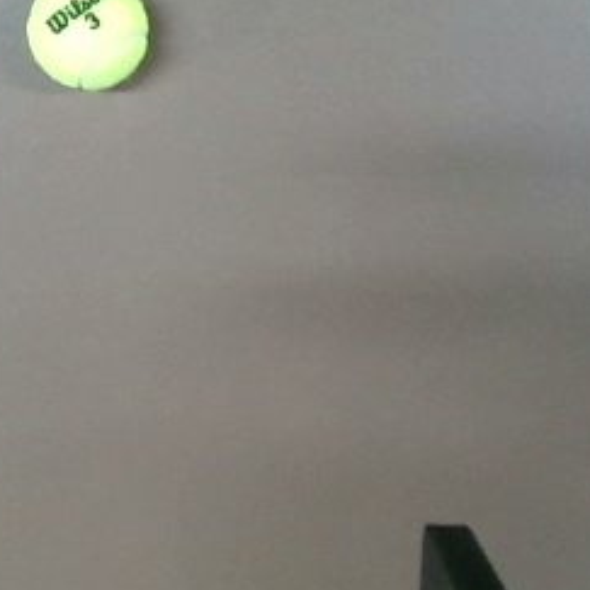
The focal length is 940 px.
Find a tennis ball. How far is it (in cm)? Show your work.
Location: (86, 27)
Edge pixels: (27, 29), (146, 29)
Apparent size = 146 − 27 = 119 px
True size ≈ 6.6 cm
Distance from the camera = focal length × true size ÷ apparent size = 940 × 6.6 ÷ 119 = 52.1 cm
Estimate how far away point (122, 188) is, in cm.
59.1
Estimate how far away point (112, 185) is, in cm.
59.1
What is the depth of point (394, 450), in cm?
62.4
